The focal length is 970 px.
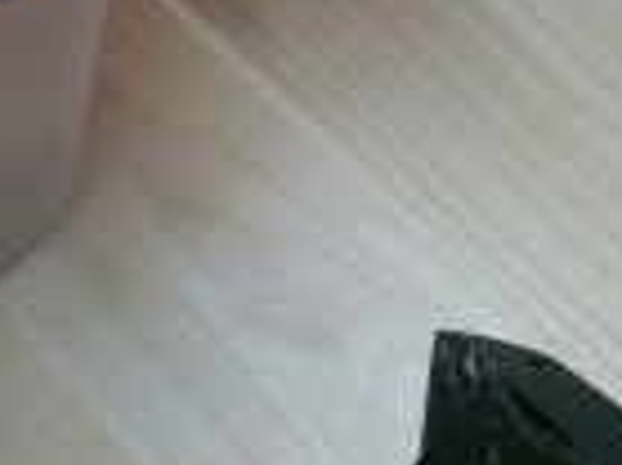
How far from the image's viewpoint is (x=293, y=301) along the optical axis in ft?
0.847

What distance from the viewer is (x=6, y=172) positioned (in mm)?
184

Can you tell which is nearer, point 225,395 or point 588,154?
point 225,395

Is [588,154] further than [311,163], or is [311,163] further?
[588,154]

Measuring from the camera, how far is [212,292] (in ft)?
0.830

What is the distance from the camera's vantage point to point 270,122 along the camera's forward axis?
277 mm

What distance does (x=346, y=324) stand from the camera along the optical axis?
260 mm

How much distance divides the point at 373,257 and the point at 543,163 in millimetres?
59

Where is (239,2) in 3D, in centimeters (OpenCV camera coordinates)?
(-2.2, -6.6, 28.9)

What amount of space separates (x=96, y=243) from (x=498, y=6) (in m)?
0.142

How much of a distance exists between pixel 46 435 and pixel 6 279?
1.65 inches

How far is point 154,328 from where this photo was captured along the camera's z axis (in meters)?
0.245

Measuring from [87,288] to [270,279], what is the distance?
4.8 cm

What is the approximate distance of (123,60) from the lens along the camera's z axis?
0.272m

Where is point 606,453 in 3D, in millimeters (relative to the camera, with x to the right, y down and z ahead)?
(22, 17, 80)

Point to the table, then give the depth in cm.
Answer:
[570,140], 30.2 cm

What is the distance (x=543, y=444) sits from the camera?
0.275 ft
